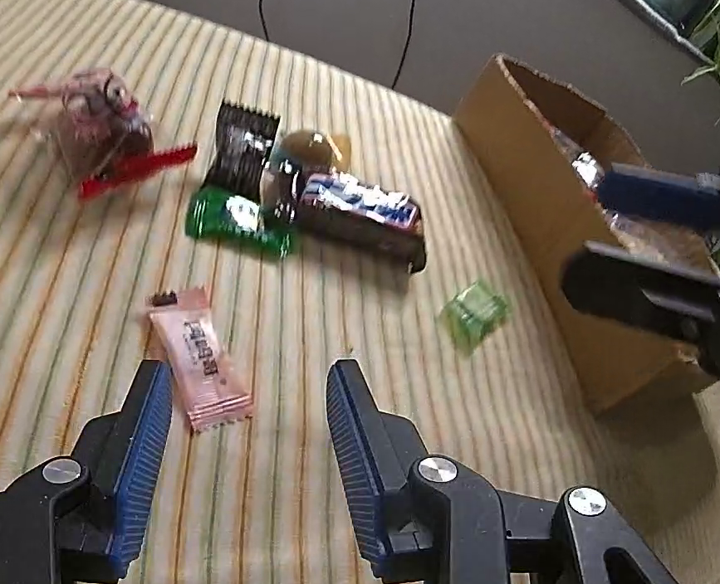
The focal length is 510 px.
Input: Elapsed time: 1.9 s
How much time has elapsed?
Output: 1.9 s
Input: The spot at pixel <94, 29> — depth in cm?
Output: 23.5 cm
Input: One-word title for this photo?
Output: Sweets
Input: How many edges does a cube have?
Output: A cube has 12 edges.
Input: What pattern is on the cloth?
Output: Multicoloured stripes
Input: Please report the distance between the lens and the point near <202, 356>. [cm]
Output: 16.0 cm
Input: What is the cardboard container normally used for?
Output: Holding or storing things
